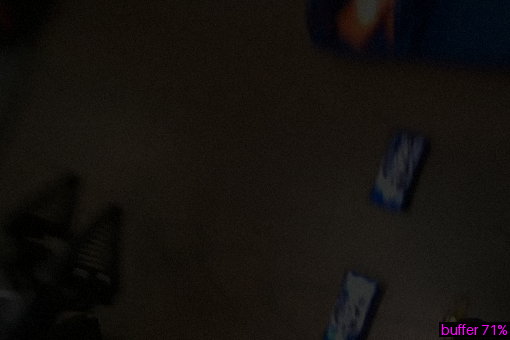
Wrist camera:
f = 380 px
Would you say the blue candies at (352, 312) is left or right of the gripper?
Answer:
right
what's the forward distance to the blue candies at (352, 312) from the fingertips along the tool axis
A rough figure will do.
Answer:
20 centimetres
